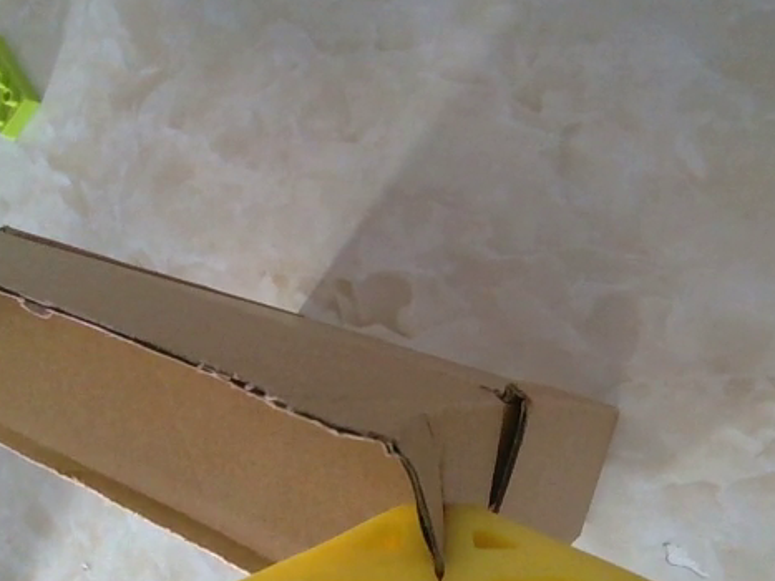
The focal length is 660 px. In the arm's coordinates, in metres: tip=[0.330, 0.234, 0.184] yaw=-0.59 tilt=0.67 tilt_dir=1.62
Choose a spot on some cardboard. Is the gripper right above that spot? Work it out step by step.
Cardboard: at (254, 427)
Where the gripper would land: (537, 471)
Gap right in the image: about -0.047 m
Gap up in the image: about 0.012 m
Image right, in the arm's axes = (cos(yaw), sin(yaw)) = (cos(-0.59), sin(-0.59)) = (0.831, -0.556)
Image up, in the arm's axes = (-sin(yaw), cos(yaw)) = (0.556, 0.831)
Move = gap right * image right + gap up * image up = -0.047 * (0.831, -0.556) + 0.012 * (0.556, 0.831) = (-0.032, 0.036) m
Target = tip + move = (0.330, 0.234) + (-0.032, 0.036) = (0.298, 0.270) m
Distance to move = sqrt((-0.032)^2 + 0.036^2) = 0.048 m
Lined up (within 0.02 m)? 0.048 >= 0.02, so no
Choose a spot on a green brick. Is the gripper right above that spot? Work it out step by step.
Green brick: at (7, 97)
Where the gripper would land: (537, 471)
Gap right in the image: about -0.352 m
Gap up in the image: about 0.175 m
Image right, in the arm's axes = (cos(yaw), sin(yaw)) = (cos(-0.59), sin(-0.59)) = (0.831, -0.556)
Image up, in the arm's axes = (-sin(yaw), cos(yaw)) = (0.556, 0.831)
Move = gap right * image right + gap up * image up = -0.352 * (0.831, -0.556) + 0.175 * (0.556, 0.831) = (-0.195, 0.341) m
Target = tip + move = (0.330, 0.234) + (-0.195, 0.341) = (0.135, 0.575) m
Distance to move = sqrt((-0.195)^2 + 0.341^2) = 0.393 m
Lined up (within 0.02 m)? 0.393 >= 0.02, so no
